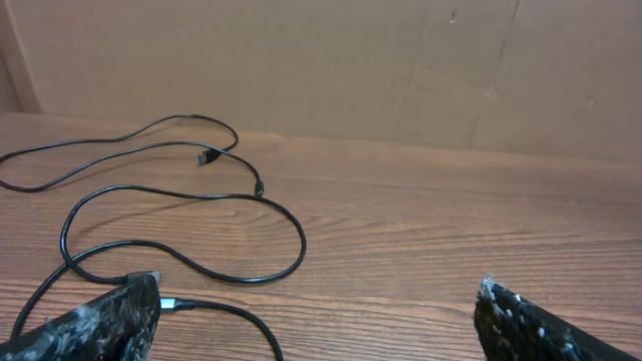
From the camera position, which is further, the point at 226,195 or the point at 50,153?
the point at 50,153

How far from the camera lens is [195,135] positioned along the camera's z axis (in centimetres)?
57.2

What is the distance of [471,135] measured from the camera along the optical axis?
62.2 cm

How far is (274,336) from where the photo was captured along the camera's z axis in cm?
25.8

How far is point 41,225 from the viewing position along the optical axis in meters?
0.35

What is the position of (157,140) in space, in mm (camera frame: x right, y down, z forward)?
(-276, -68, 545)

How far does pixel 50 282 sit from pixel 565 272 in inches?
20.09

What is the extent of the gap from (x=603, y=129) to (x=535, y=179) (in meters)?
0.22

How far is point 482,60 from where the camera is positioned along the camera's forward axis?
1.821 ft

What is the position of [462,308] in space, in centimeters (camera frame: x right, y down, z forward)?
(13.0, 11.8, 30.0)

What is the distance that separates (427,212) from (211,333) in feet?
0.98

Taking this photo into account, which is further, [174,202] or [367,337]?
[174,202]

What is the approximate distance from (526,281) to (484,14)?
419mm

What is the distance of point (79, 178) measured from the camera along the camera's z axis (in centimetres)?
43.0

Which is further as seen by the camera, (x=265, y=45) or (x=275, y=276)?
(x=265, y=45)

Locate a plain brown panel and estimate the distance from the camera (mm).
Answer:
[402, 60], 555 mm

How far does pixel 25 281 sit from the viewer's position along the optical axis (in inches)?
11.22

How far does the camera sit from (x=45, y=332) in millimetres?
61
